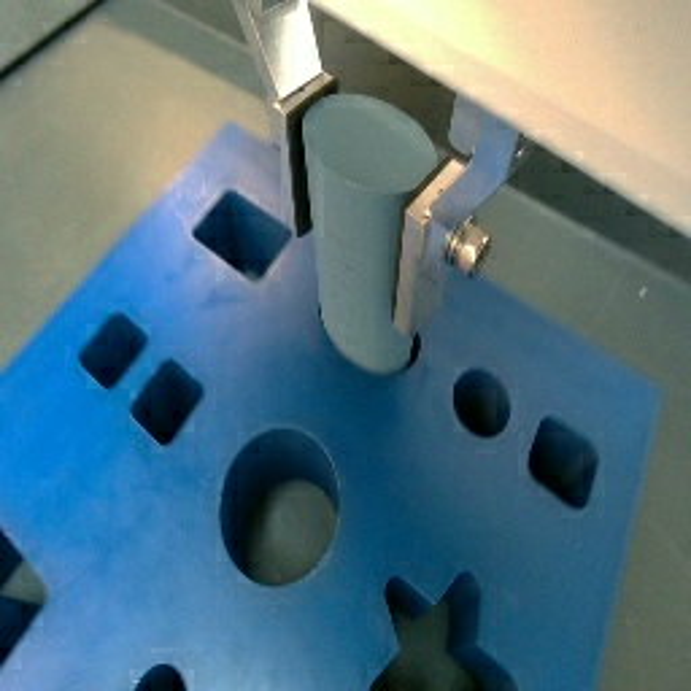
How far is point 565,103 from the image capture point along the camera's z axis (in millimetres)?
69

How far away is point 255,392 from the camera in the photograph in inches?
6.53

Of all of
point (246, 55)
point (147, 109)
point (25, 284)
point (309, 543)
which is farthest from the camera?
point (246, 55)

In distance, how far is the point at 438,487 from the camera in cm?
15.0

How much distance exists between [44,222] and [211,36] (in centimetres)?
17.6

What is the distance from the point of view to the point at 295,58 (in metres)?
0.127

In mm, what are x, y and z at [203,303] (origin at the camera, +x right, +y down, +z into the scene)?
(-58, -14, 183)

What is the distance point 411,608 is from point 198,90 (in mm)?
306

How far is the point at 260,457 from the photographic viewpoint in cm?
17.1

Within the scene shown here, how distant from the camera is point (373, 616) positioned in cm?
13.5

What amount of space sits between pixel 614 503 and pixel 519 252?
0.136m

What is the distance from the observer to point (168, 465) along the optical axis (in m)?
0.155

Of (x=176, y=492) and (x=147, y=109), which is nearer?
(x=176, y=492)

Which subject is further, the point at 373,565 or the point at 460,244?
the point at 373,565

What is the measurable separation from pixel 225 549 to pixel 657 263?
264 millimetres

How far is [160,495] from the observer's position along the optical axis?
15.1 centimetres

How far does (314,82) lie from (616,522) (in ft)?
0.495

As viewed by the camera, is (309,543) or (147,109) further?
(147,109)

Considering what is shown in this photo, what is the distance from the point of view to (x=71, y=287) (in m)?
0.249

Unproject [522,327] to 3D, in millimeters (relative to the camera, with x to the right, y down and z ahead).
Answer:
(77, -5, 176)

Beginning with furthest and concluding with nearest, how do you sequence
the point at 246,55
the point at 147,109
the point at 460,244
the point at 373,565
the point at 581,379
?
the point at 246,55 > the point at 147,109 > the point at 581,379 > the point at 373,565 > the point at 460,244

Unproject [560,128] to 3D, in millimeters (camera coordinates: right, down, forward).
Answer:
(37, -27, 70)

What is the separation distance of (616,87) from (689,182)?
0.049 feet
